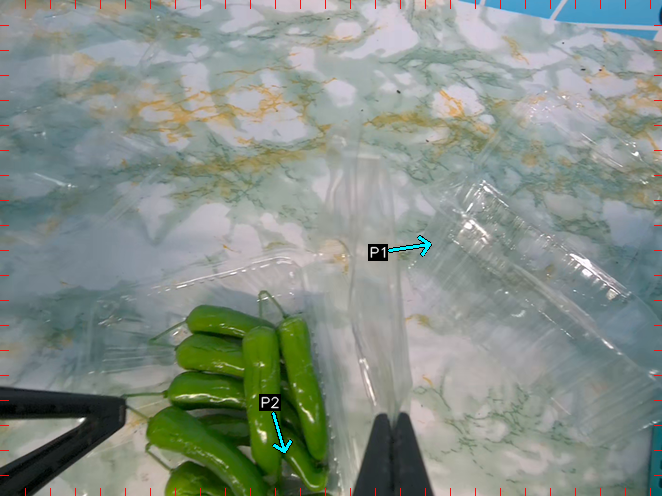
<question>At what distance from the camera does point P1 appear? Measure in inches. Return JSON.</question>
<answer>{"value_in": 11}</answer>
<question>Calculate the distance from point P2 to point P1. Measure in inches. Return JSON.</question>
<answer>{"value_in": 7}</answer>
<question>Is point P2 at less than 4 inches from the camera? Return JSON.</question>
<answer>{"value": false}</answer>
